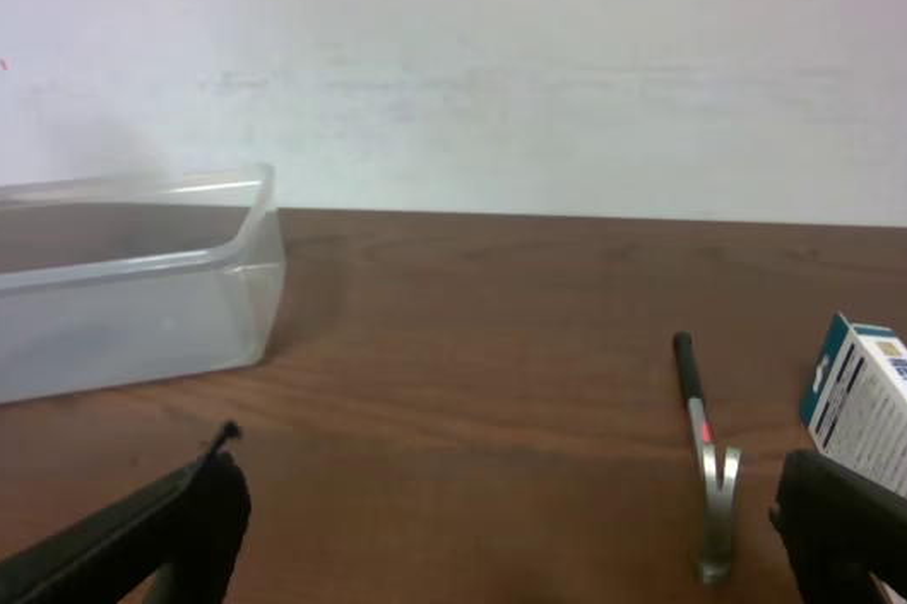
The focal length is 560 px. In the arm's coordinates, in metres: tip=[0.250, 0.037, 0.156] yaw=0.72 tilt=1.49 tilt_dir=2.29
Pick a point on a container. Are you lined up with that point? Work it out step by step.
Container: pixel (125, 267)
Where the gripper would land if lowered vertically: below the image
Error right in the image ≈ -0.229 m
Error up in the image ≈ 0.225 m
Image right, in the arm's axes = (cos(yaw), sin(yaw)) = (cos(0.72), sin(0.72)) = (0.752, 0.659)
Image up, in the arm's axes = (-sin(yaw), cos(yaw)) = (-0.659, 0.752)
Move = error right × image right + error up × image up = -0.229 × (0.752, 0.659) + 0.225 × (-0.659, 0.752) = (-0.320, 0.018) m
Target = tip + move = (0.250, 0.037) + (-0.320, 0.018) = (-0.070, 0.055) m
Distance to move = √((-0.320)² + 0.018²) = 0.321 m
Lined up (within 0.02 m)? 0.321 ≥ 0.02, so no
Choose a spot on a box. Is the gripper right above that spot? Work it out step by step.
Box: pixel (890, 430)
Where the gripper would land if lowered vertically: below the image
Error right in the image ≈ 0.170 m
Error up in the image ≈ 0.124 m
Image right, in the arm's axes = (cos(yaw), sin(yaw)) = (cos(0.72), sin(0.72)) = (0.752, 0.659)
Image up, in the arm's axes = (-sin(yaw), cos(yaw)) = (-0.659, 0.752)
Move = error right × image right + error up × image up = 0.170 × (0.752, 0.659) + 0.124 × (-0.659, 0.752) = (0.046, 0.205) m
Target = tip + move = (0.250, 0.037) + (0.046, 0.205) = (0.296, 0.242) m
Distance to move = √(0.046² + 0.205²) = 0.210 m
Lined up (within 0.02 m)? 0.210 ≥ 0.02, so no
